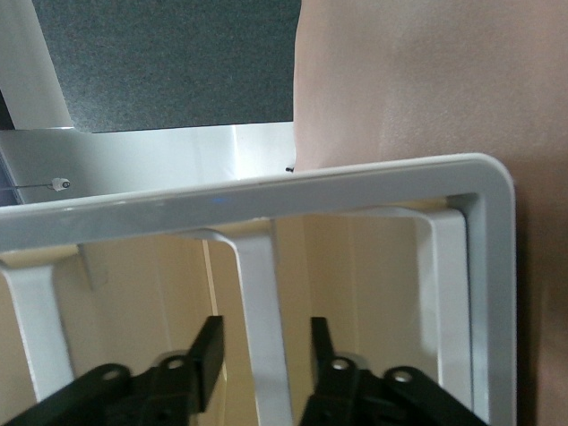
white vertical handle bar visible: Yes
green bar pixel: Green bar not found
camera range to the point at x=261, y=333: 11.3cm
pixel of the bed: Not found
